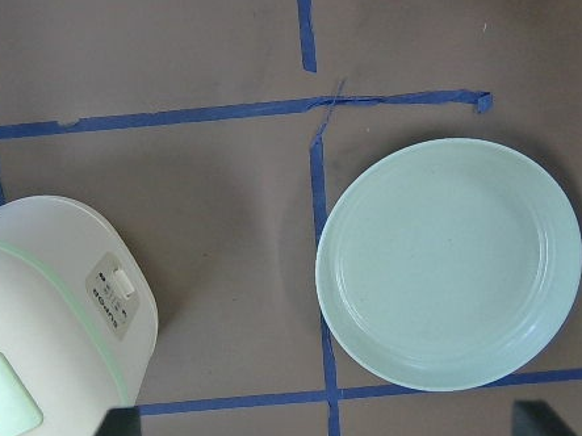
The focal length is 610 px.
point column 506, row 45 z distance from camera - 17.1 inches.
point column 214, row 75 distance from viewpoint - 17.2 inches.
point column 380, row 170 distance from lens - 17.3 inches.
point column 562, row 55 / point column 506, row 45 distance - 1.7 inches.
point column 409, row 187 ↔ point column 101, row 12 distance - 10.0 inches.
distance camera to point column 562, row 55 - 17.2 inches.
point column 101, row 12 distance from lens - 16.7 inches.
point column 409, row 187 depth - 17.7 inches.
